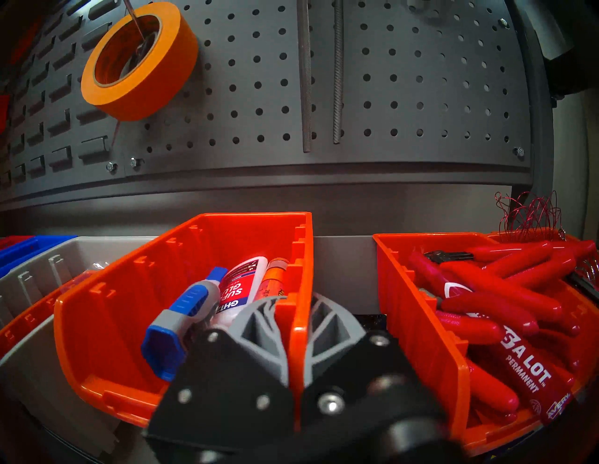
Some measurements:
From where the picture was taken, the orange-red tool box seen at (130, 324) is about 4.3 inches away.
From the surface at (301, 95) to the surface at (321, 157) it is 2.3 inches.
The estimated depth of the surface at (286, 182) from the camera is 9.0 inches.
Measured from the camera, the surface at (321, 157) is 8.6 inches away.
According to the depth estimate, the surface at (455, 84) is 7.4 inches from the camera.
